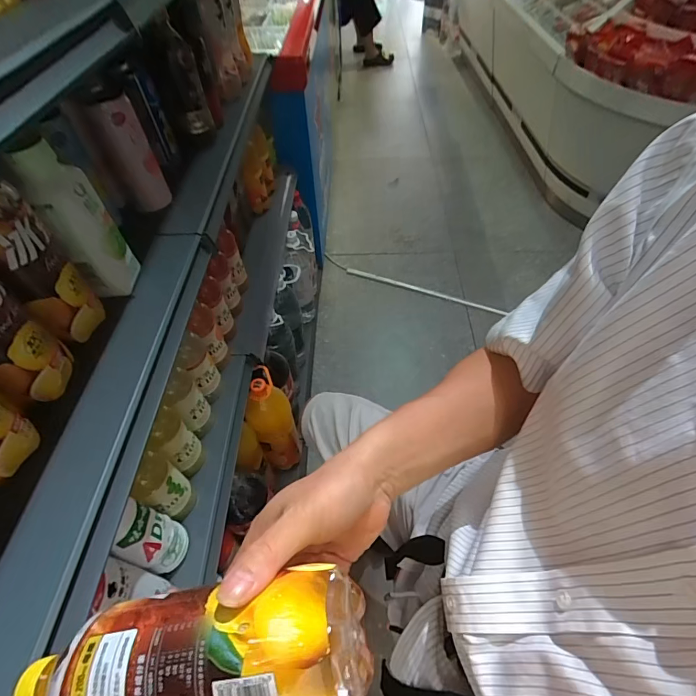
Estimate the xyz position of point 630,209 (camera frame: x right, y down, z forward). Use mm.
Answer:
(167, -82, 239)

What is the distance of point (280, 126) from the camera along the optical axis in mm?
1043

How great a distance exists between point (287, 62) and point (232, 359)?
0.63 m

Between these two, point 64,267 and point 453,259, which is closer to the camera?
point 64,267

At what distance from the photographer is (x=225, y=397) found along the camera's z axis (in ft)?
2.34

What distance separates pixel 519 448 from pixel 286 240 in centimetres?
82.1

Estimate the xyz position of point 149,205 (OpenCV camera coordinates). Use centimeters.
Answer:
(-27.3, -19.6, 55.5)

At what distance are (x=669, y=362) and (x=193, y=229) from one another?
601mm

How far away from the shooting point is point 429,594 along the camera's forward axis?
456mm

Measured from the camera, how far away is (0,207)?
0.32 meters

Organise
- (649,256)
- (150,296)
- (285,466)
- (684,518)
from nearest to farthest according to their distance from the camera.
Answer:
(684,518) < (649,256) < (150,296) < (285,466)

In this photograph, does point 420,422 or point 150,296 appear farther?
point 150,296

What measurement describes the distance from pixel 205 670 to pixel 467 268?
1479mm

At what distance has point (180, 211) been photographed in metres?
0.60

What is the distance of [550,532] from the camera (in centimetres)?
28.9

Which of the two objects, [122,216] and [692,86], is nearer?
[122,216]

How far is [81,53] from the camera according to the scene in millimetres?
401

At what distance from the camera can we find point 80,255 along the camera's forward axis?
411 mm

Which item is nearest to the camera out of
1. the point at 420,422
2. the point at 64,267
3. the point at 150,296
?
the point at 420,422

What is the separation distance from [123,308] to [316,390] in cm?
87.5

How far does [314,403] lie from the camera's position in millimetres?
715

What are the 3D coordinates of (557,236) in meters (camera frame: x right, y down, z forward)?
(0.795, -0.425, 1.535)

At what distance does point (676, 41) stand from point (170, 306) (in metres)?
1.36
